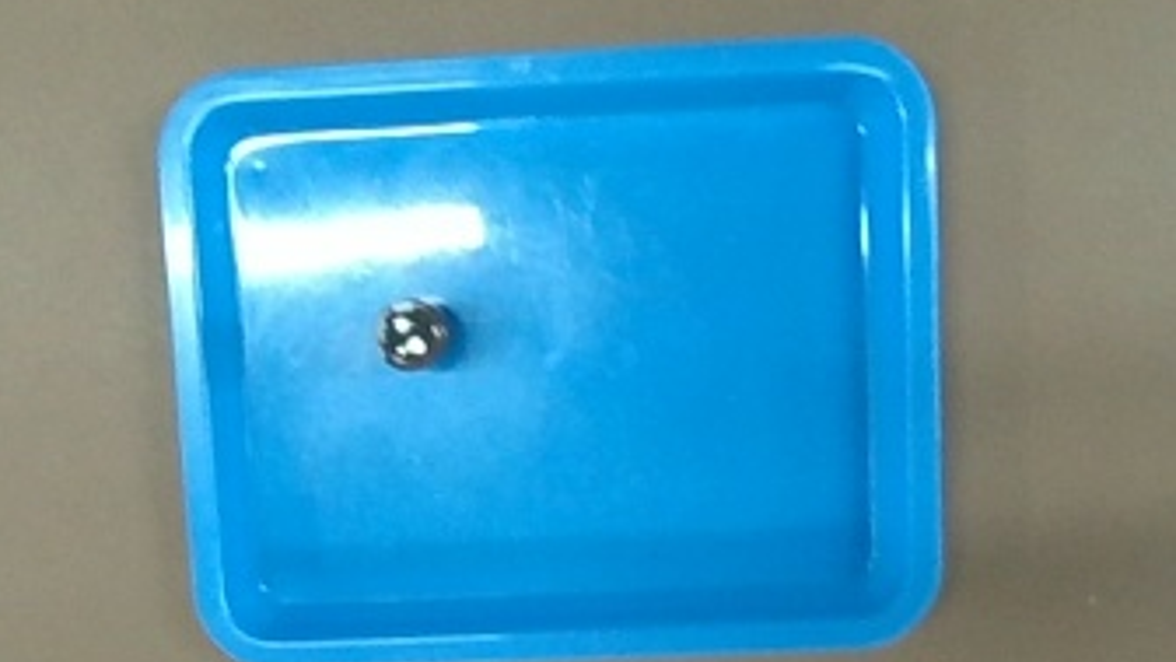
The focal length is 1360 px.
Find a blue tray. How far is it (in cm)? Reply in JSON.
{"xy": [635, 425], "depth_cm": 62.3}
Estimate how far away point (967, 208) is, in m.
0.607
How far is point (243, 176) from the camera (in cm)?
61.3
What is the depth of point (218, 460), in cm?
60.9
